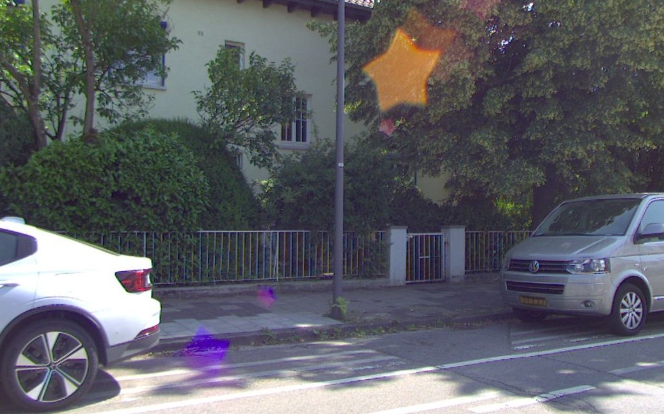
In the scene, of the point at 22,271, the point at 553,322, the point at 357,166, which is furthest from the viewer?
the point at 357,166

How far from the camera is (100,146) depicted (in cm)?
962

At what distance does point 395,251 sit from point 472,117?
3.49 meters

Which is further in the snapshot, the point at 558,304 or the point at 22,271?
the point at 558,304

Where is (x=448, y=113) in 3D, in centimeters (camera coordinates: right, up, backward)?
(264, 206, -1429)

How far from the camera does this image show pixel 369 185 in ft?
40.5

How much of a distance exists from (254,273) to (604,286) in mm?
5897

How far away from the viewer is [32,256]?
4956mm

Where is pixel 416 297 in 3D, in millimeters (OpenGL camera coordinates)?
(1444, -1478, -10637)

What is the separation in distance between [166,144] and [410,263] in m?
6.78

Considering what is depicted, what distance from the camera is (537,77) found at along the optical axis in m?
12.3

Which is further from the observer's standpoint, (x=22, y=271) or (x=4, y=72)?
(x=4, y=72)

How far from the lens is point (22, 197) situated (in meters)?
9.24

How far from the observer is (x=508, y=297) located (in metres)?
9.20

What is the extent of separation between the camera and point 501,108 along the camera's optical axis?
43.3 feet

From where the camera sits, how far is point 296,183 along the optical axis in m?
11.7

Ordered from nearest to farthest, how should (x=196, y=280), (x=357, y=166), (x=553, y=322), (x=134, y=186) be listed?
(x=553, y=322) → (x=134, y=186) → (x=196, y=280) → (x=357, y=166)

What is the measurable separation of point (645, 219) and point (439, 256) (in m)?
5.45

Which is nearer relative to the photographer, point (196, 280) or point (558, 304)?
point (558, 304)

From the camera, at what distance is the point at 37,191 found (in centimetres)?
924

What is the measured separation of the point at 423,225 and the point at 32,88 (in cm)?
846

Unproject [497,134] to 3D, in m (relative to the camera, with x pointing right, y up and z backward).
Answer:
(3.39, 1.43, -12.92)

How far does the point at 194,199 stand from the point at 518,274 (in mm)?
5427
